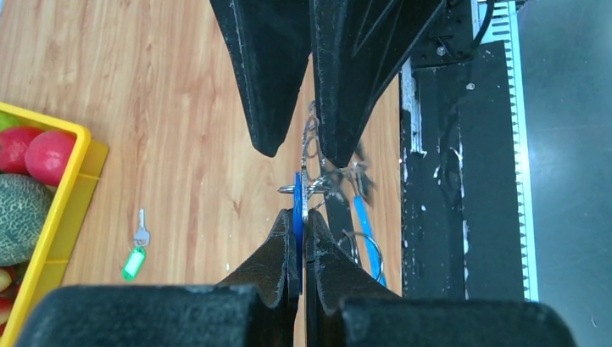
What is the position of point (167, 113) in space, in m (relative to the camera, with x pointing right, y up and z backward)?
(-0.199, 0.086, -0.525)

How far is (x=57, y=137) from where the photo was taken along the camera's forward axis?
490mm

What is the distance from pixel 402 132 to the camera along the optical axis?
1.422 feet

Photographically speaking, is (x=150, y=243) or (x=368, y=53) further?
(x=150, y=243)

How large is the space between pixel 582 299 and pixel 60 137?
0.641 meters

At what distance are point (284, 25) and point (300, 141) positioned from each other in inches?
12.58

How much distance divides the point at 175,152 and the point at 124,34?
0.227m

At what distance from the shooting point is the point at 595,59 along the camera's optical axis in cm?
38.7

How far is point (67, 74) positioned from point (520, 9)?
65.9 cm

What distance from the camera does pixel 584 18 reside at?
15.62 inches

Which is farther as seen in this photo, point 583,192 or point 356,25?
point 583,192

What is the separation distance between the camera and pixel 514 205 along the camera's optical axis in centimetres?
38.3

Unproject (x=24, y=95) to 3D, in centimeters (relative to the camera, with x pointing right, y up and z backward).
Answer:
(-47.5, 13.2, -61.0)

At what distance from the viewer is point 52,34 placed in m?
0.618

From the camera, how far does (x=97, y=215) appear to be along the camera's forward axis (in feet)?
1.720

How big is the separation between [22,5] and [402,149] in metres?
0.717

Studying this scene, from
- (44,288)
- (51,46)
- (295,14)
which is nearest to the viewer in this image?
(295,14)

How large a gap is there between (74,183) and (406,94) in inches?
17.66

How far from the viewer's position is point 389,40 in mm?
139

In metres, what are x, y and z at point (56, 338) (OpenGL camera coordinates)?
(-0.021, -0.014, -0.030)

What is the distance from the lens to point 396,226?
415 millimetres

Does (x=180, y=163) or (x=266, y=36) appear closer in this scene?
(x=266, y=36)

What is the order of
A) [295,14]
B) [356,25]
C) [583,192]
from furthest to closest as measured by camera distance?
[583,192], [295,14], [356,25]
